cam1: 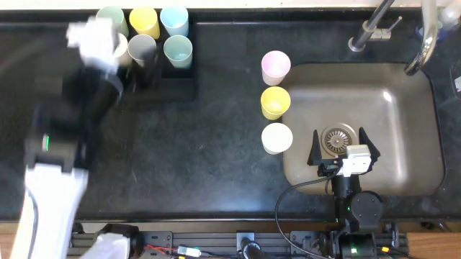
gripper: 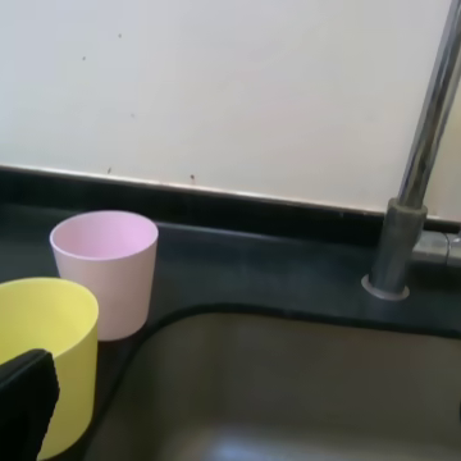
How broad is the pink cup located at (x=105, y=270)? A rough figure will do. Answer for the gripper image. 0.07 m or so.
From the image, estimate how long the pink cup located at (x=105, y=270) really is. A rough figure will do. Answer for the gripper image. Estimated 0.10 m.
